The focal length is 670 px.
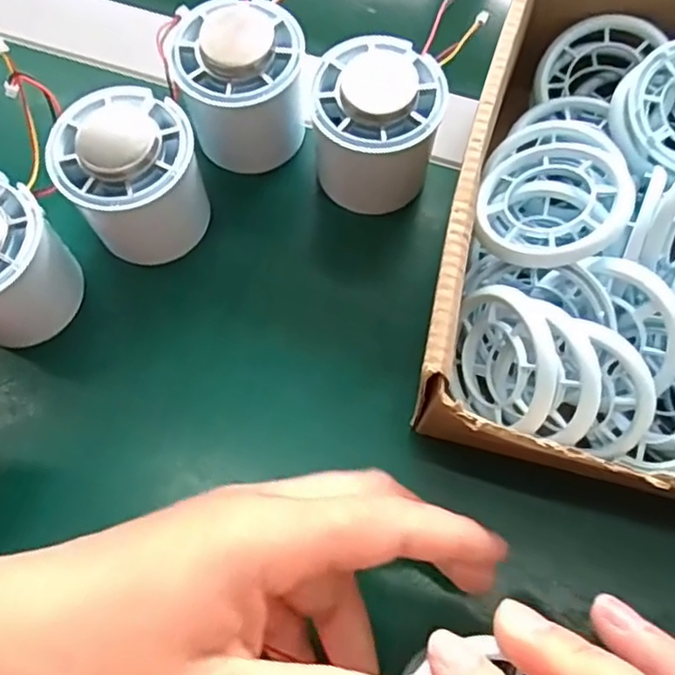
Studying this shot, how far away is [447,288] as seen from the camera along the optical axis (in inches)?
8.40

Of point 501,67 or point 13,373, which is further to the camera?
point 13,373

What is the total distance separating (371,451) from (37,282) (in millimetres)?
145

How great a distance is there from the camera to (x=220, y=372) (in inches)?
11.03

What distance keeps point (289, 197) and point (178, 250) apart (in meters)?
0.056

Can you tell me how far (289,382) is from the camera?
277 millimetres

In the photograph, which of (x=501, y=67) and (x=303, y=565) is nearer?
(x=303, y=565)

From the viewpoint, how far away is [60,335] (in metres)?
0.287

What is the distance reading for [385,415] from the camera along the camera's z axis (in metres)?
0.271

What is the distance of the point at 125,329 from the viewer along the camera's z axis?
0.939 ft

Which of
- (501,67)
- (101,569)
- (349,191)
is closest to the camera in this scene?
(101,569)

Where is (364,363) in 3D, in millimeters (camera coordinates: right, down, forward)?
(11, 11, 276)

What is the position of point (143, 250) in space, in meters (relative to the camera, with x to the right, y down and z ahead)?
(-0.084, -0.038, 0.289)

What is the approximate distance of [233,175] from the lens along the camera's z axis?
31.3 cm

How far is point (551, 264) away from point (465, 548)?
105 mm

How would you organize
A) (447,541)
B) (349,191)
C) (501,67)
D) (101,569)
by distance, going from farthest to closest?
(349,191), (501,67), (447,541), (101,569)

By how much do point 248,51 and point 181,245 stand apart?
0.086 meters

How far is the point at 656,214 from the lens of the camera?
23.1 cm

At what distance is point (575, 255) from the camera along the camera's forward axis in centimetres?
23.6

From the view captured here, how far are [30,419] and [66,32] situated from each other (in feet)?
2.135

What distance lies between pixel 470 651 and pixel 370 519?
1.75 inches

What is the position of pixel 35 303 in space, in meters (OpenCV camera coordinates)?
(-0.117, -0.013, 0.258)

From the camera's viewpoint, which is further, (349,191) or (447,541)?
(349,191)
